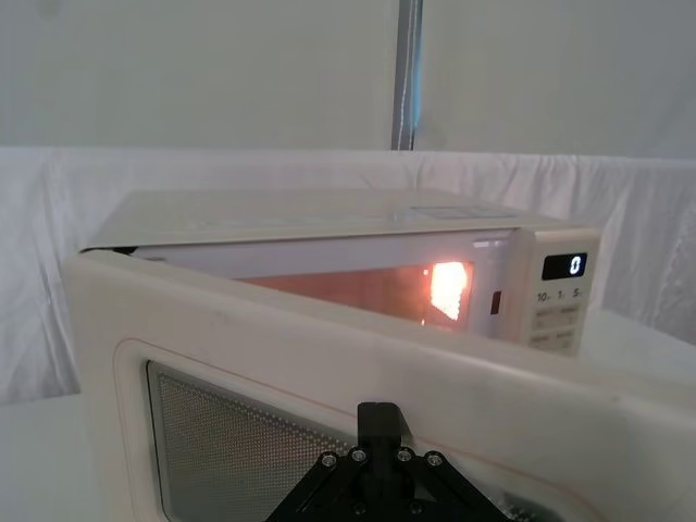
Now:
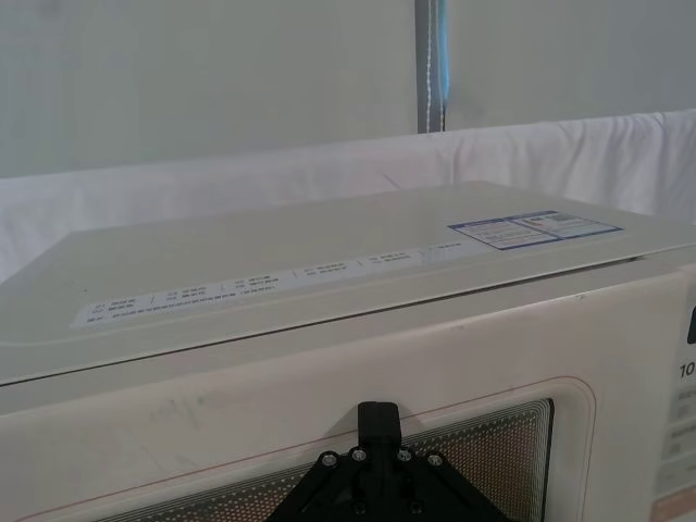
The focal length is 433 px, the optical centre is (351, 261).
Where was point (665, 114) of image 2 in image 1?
[579, 157]
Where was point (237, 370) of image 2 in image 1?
[295, 247]
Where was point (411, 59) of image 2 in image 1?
[390, 92]
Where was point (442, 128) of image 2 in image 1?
[410, 148]
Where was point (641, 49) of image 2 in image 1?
[571, 106]
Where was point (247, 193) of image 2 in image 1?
[258, 179]
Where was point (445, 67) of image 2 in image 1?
[417, 102]
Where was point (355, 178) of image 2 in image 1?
[341, 178]
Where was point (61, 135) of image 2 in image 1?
[95, 119]
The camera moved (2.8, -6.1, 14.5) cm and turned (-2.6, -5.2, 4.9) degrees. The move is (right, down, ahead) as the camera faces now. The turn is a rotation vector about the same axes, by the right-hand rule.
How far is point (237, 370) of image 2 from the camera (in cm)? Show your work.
In image 1: (295, 247)
Lens distortion: small
Corrected for the turn = (295, 247) rotated by (2.6, 5.2, -4.9) degrees = (333, 231)
Disparity in y = 231 - 370 = -139 px
Pixels from centre = 231 - 261 = -30 px
Depth = (focal length * move down - pixels from centre * move ahead) / disparity = (433 * (-6.1) - (-30) * 14.5) / (-139) = (-2641.3 - (-435)) / (-139) = -2206.3 / (-139) = 15.9 cm
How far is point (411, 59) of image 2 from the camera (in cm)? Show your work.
In image 1: (390, 92)
Lens distortion: small
Corrected for the turn = (390, 92) rotated by (2.6, 5.2, -4.9) degrees = (415, 62)
Disparity in x = 415 - 411 = 4 px, too small to triangulate
Depth: about 74.9 cm
